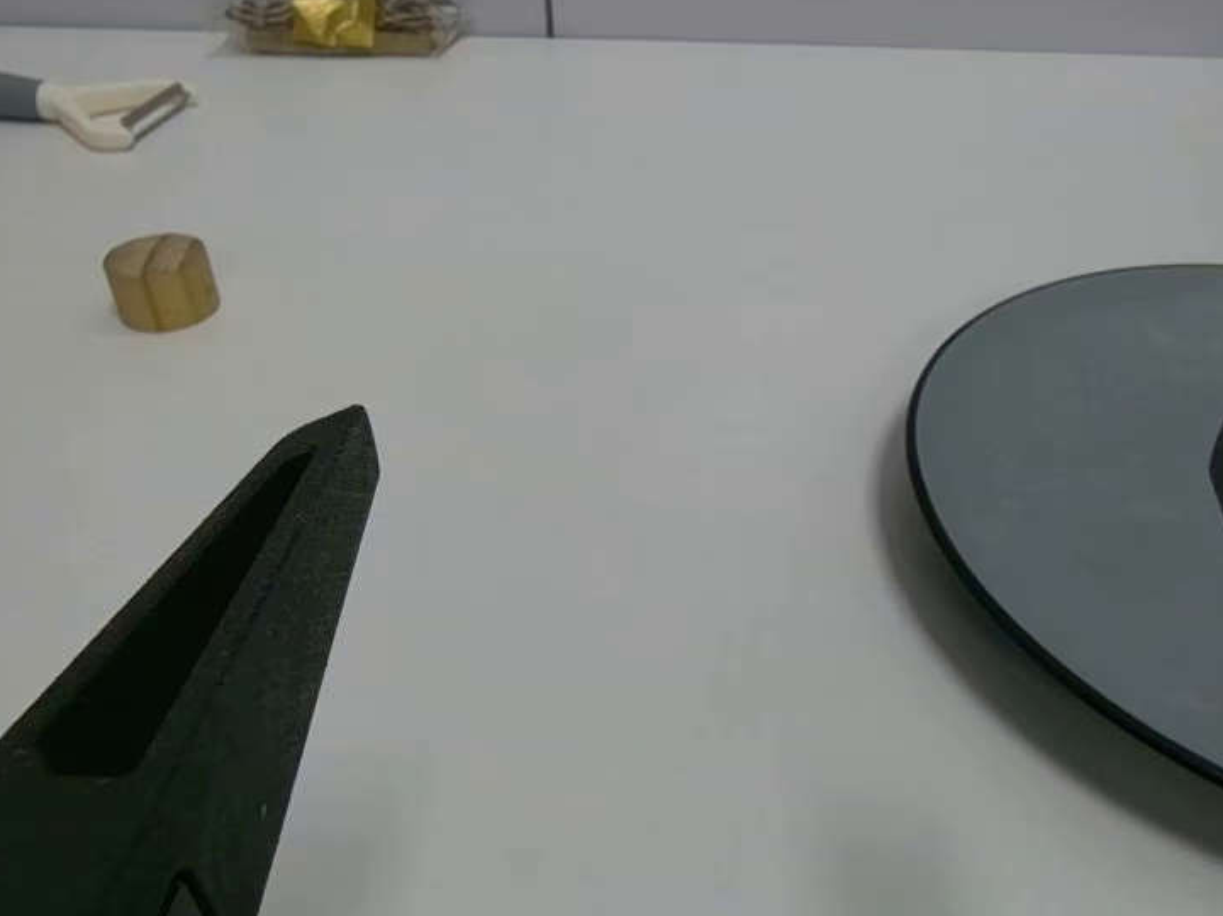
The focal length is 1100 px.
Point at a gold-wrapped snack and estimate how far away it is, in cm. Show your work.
Location: (299, 12)
Edge pixels: (226, 13), (460, 17)
Apparent size = √((460 - 226)² + (17 - 13)²) = 234 px
True size ≈ 12.1 cm
Distance = focal length · true size / apparent size = 1100 · 12.1 / 234 = 56.9 cm
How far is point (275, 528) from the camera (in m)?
0.095
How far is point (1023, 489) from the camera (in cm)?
27.9
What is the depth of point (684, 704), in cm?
24.2
